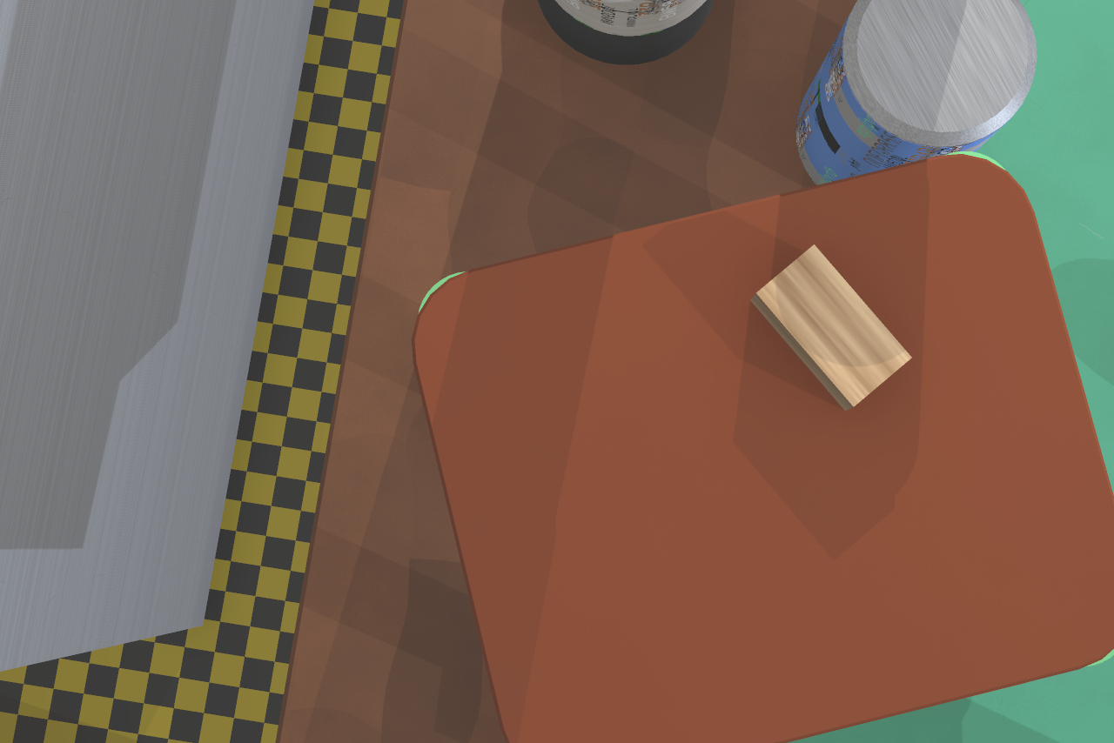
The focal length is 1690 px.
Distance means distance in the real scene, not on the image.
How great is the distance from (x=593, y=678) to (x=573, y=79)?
0.308 metres

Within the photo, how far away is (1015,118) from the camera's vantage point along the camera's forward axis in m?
0.694

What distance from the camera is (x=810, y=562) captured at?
47.0 centimetres

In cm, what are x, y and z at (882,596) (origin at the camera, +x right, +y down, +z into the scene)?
(9.0, 6.2, 46.9)

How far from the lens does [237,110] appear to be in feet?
4.216

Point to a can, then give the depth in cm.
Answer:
(915, 83), 57.1 cm

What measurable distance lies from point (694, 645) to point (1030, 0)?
14.25 inches

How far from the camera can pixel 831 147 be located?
635 millimetres

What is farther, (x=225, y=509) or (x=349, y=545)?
(x=225, y=509)

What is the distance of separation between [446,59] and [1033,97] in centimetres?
24.2

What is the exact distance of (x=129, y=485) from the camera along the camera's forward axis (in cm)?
114.1

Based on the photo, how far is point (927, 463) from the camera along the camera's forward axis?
0.473 m

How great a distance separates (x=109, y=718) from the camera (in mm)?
1455

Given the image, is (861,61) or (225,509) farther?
(225,509)

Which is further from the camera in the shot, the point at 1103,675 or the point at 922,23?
the point at 1103,675

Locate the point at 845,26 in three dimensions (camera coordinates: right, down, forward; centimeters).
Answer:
(9.9, -11.8, 57.9)

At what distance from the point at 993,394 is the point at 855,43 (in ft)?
0.505

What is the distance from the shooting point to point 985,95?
0.570 meters
